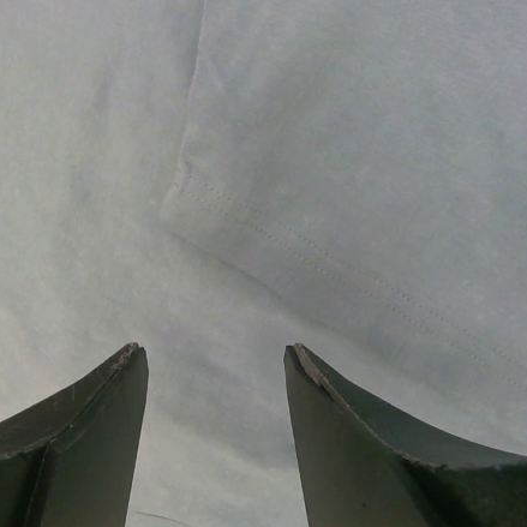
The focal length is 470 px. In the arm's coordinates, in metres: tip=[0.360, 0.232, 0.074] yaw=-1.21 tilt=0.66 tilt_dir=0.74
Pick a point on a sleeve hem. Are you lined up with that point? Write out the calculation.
Sleeve hem: pixel (329, 276)
Spot straight below the gripper: (254, 299)
Gap right in the image ≈ 0.032 m
Gap up in the image ≈ 0.013 m
Image right, in the arm's axes = (cos(yaw), sin(yaw)) = (cos(-1.21), sin(-1.21)) = (0.353, -0.936)
Image up, in the arm's axes = (-sin(yaw), cos(yaw)) = (0.936, 0.353)
Move = gap right × image right + gap up × image up = 0.032 × (0.353, -0.936) + 0.013 × (0.936, 0.353) = (0.023, -0.025) m
Target = tip + move = (0.360, 0.232) + (0.023, -0.025) = (0.383, 0.207) m
Distance to move = √(0.023² + (-0.025)²) = 0.034 m
Lined up (within 0.02 m)? 0.034 ≥ 0.02, so no
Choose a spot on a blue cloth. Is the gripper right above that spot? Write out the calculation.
Blue cloth: pixel (65, 180)
Spot straight below the gripper: (254, 299)
Gap right in the image ≈ -0.087 m
Gap up in the image ≈ 0.050 m
Image right, in the arm's axes = (cos(yaw), sin(yaw)) = (cos(-1.21), sin(-1.21)) = (0.353, -0.936)
Image up, in the arm's axes = (-sin(yaw), cos(yaw)) = (0.936, 0.353)
Move = gap right × image right + gap up × image up = -0.087 × (0.353, -0.936) + 0.050 × (0.936, 0.353) = (0.016, 0.099) m
Target = tip + move = (0.360, 0.232) + (0.016, 0.099) = (0.376, 0.331) m
Distance to move = √(0.016² + 0.099²) = 0.100 m
Lined up (within 0.02 m)? 0.100 ≥ 0.02, so no
